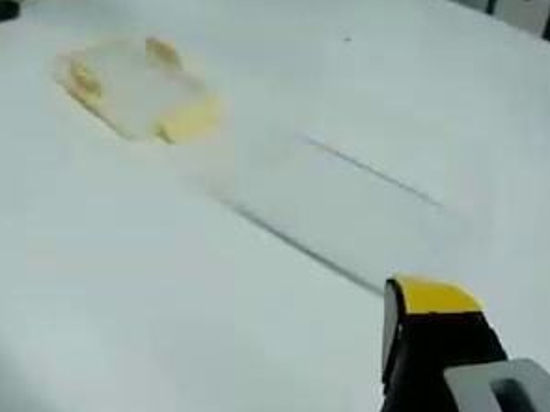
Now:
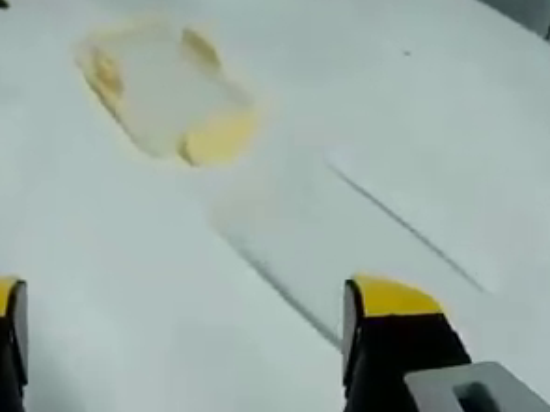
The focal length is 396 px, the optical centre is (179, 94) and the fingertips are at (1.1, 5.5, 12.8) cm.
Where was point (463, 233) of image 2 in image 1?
[430, 176]
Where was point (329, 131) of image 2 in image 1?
[288, 107]
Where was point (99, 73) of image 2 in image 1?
[77, 80]
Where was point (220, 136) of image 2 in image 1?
[189, 120]
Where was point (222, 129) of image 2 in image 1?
[190, 115]
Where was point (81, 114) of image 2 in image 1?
[60, 117]
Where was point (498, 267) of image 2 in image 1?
[471, 200]
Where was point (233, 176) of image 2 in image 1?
[208, 149]
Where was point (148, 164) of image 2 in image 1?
[129, 148]
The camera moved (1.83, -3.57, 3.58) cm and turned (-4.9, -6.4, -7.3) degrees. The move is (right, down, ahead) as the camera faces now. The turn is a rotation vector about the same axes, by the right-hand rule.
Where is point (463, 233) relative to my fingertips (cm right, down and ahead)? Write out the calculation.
Match in image 1: (430, 176)
Lens distortion: too large to triangulate
Depth ≈ 23.3 cm
Right of the camera ≈ 21.9 cm
Down from the camera ≈ 10.8 cm
From the fingertips = (right, down, depth) − fingertips = (21.9, 10.8, 23.3) − (1.1, 5.5, 12.8) = (20.8, 5.3, 10.5) cm
Between the fingers? no
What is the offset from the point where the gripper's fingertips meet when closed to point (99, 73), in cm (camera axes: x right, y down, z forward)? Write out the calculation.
Match in image 1: (77, 80)
Lens distortion: small
Without the rotation = (77, 80) rotated by (4.9, 6.4, 7.3) degrees = (127, 37)
Parallax in y = 37 − 73 = -36 px
Pixels from centre = 37 − 94 = -57 px
Depth = (focal length × move down − pixels from centre × move ahead) / parallax = (396 × (-3.57) − (-57) × 3.58) / (-36) = (-1413.72 − (-204.06)) / (-36) = -1209.66 / (-36) = 33.6 cm
Right of the camera = (x − centre x) × depth / focal length = (99 − 179) × 33.6 / 396 = -6.8 cm
Down from the camera = (y − centre y) × depth / focal length = (73 − 94) × 33.6 / 396 = -1.8 cm
From the fingertips = (right, down, depth) − fingertips = (-6.8, -1.8, 33.6) − (1.1, 5.5, 12.8) = (-7.9, -7.3, 20.8) cm
Between the fingers? no
